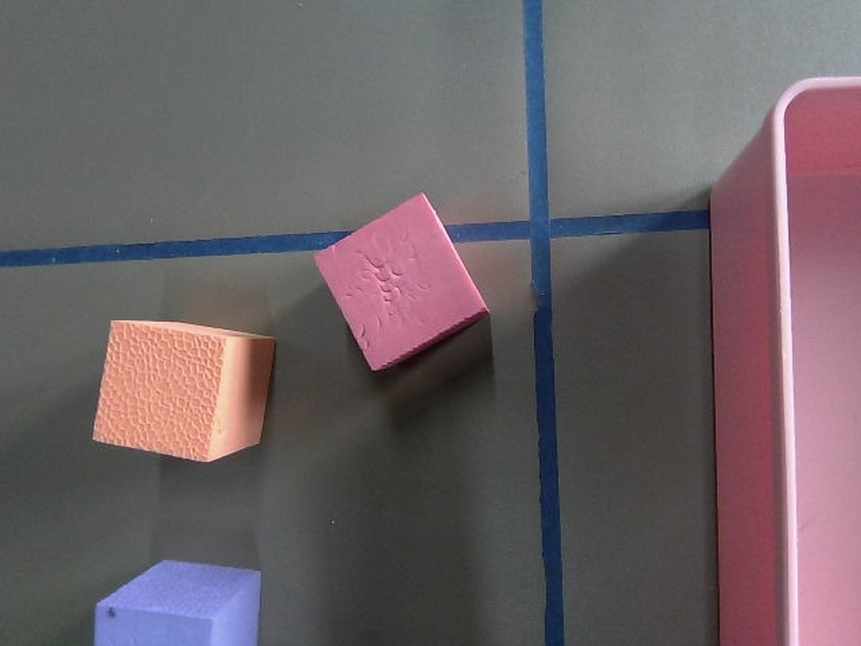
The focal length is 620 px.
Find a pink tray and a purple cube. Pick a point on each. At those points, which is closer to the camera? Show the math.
Pink tray: at (782, 225), depth ≈ 22.5 cm
Purple cube: at (180, 604), depth ≈ 30.6 cm
Depths: 22.5 < 30.6
Closer: pink tray
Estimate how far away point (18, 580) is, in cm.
37.2
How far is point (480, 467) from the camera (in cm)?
33.8
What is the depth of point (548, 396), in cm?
33.4
